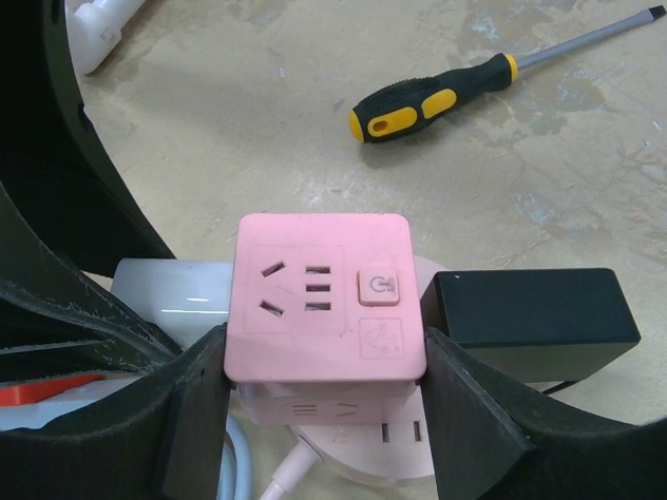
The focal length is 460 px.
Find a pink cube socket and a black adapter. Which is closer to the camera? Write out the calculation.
Pink cube socket: pixel (324, 361), depth ≈ 13.1 cm
Black adapter: pixel (541, 322), depth ≈ 15.6 cm
Depths: 13.1 < 15.6
Closer: pink cube socket
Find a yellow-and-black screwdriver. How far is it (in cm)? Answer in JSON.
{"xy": [411, 102], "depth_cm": 25.7}
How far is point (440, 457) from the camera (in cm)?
12.1
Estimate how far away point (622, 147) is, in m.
0.252
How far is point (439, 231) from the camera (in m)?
0.260
